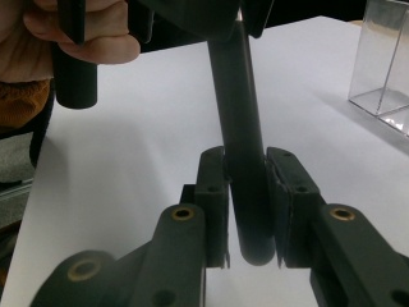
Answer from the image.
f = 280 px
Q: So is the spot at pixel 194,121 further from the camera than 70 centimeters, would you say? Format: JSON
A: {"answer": false}
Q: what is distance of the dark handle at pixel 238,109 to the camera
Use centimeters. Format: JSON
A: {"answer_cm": 7.7}
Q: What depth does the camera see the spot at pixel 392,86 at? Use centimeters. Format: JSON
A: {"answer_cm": 22.6}
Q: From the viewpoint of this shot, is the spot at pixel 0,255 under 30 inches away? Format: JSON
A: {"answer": true}
